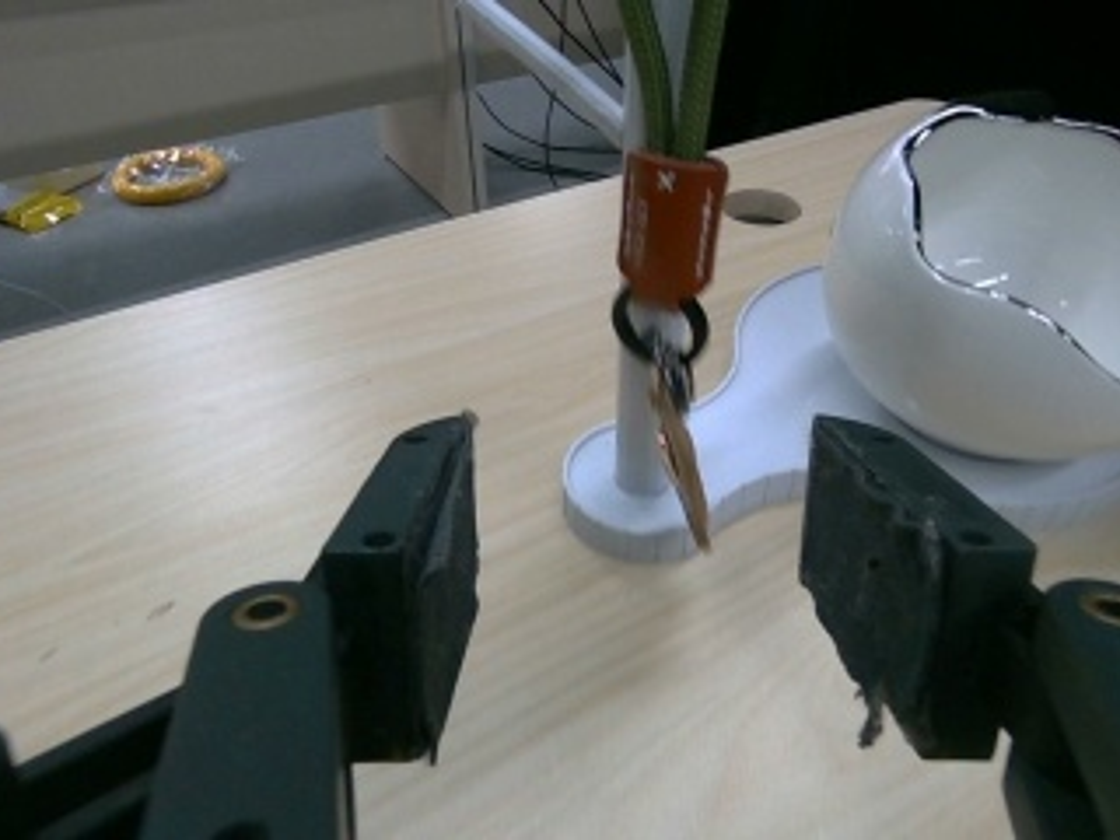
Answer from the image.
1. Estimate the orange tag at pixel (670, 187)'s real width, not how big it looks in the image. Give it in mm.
22 mm
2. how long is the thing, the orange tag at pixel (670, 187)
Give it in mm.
36 mm
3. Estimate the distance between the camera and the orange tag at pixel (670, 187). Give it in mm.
176 mm
